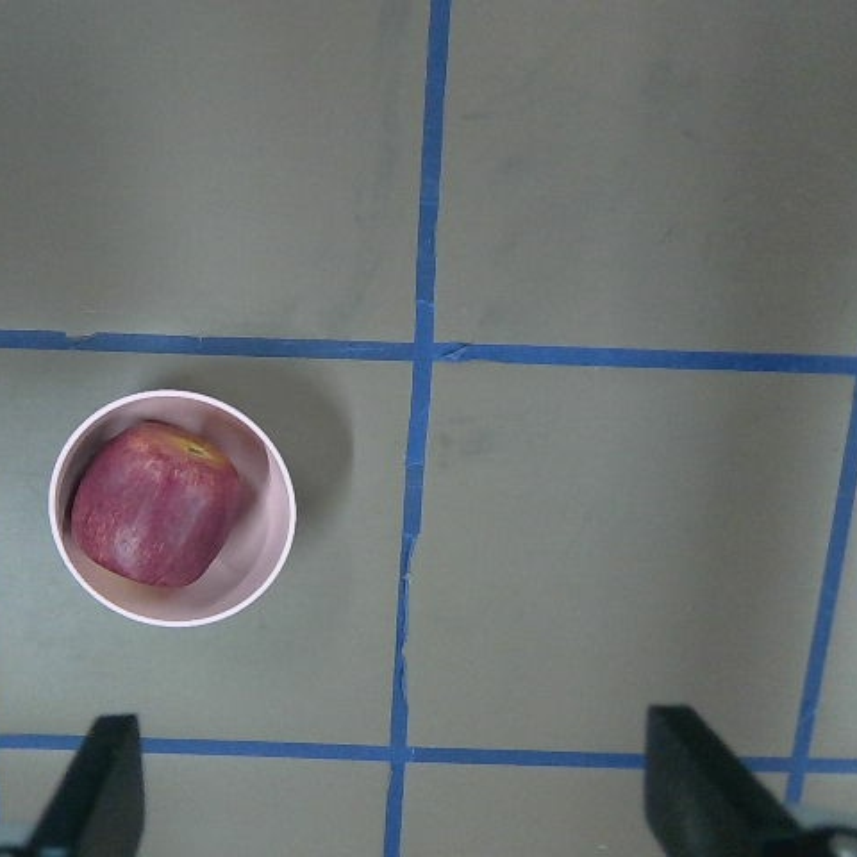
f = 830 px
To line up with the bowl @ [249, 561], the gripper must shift left.
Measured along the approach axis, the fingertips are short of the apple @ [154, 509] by 24cm.
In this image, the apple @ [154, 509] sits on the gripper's left.
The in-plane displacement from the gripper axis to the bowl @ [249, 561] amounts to 6cm to the left and 4cm down.
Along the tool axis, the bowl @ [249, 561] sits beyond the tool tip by 28cm.
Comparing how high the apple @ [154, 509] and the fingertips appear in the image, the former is higher.
